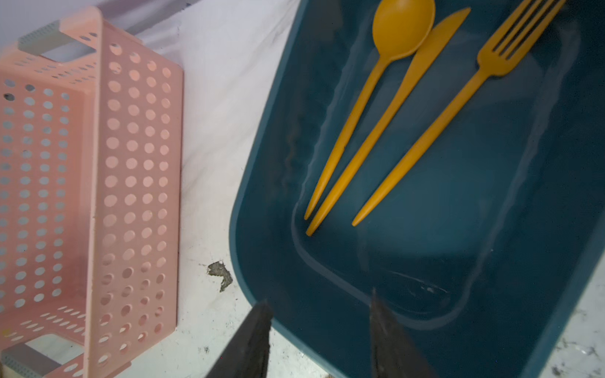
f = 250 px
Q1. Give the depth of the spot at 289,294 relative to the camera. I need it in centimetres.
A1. 17.3

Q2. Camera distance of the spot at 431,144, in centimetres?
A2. 16.4

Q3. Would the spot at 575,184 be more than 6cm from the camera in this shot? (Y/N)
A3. Y

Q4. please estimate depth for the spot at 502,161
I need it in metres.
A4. 0.149

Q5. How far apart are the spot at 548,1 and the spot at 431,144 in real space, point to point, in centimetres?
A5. 9.7

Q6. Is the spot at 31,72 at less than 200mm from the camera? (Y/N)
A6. N

